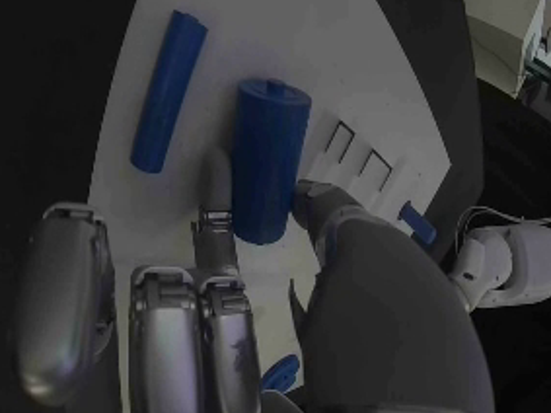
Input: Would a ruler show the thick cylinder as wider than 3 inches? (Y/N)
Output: N.
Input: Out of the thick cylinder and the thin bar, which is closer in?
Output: The thin bar.
